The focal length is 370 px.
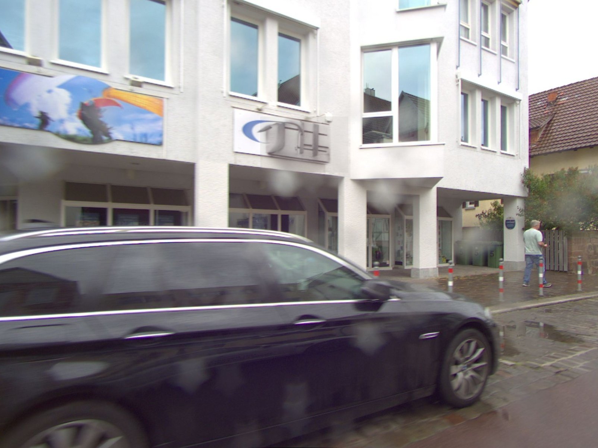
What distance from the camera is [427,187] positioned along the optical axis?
39.2 feet

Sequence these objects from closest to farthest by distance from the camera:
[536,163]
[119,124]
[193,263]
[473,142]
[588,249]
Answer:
[193,263], [119,124], [473,142], [588,249], [536,163]

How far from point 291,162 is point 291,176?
183 centimetres

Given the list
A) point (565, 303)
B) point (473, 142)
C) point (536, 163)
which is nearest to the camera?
point (565, 303)

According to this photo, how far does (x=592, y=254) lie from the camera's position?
49.9 feet

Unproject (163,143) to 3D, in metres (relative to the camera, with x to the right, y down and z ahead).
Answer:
(-2.91, -1.66, 7.86)

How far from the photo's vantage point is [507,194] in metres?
15.2

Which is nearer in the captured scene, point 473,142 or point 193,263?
point 193,263

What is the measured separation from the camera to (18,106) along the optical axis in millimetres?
6556

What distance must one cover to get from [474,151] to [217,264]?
13.2 m

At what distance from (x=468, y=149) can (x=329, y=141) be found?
6.16 m

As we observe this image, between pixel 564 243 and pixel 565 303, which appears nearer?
pixel 565 303

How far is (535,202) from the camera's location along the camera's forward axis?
47.3ft

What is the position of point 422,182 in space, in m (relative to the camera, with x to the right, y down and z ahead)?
(3.88, -1.27, 11.66)

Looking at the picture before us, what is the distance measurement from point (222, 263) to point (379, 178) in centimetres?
901

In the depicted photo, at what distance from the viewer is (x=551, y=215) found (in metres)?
14.4

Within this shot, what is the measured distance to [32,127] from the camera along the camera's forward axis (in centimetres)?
663

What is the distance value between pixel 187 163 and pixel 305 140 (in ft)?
9.96

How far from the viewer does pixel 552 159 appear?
21.8 metres

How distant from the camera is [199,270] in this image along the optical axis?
3.33 metres

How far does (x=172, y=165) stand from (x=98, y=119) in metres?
2.27

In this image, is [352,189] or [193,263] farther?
[352,189]

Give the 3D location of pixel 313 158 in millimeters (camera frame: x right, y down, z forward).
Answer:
(362, -1629, 9579)
